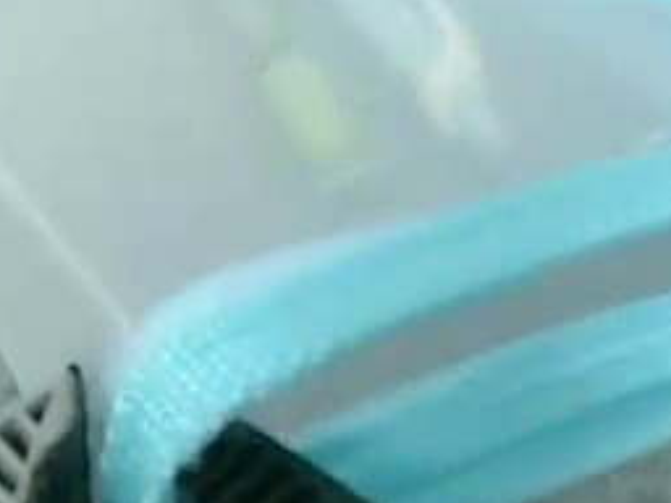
Q1. How much is the distance from the surface at 423,423 to the surface at 536,223?
A1. Approximately 0.035 m

Q2. Need depth of the surface at 483,493 from the camera.
A2. Approximately 0.162 m

Q3. How far from the surface at 106,82 is the surface at 203,396?
A3. Approximately 0.107 m

Q4. What is the depth value of the surface at 116,250?
A4. Approximately 0.177 m

Q5. 0.2 m — is the surface at 423,423 closer than that to the camera? Answer yes or no.
A5. Yes

Q6. Is it the case that the surface at 203,396 is closer to the camera than the surface at 106,82? Answer yes or no.
A6. Yes

